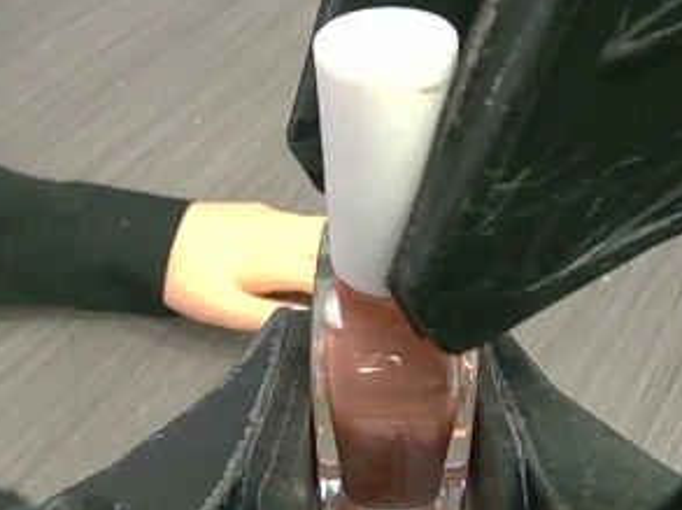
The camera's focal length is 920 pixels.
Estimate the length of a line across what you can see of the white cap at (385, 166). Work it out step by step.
Physical span ≈ 3.3 cm
Endpoints: (385, 8), (385, 294)
Apparent span = 294 - 8 = 286 px
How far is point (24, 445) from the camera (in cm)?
44.5
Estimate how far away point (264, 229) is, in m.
0.499
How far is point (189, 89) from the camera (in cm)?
61.6
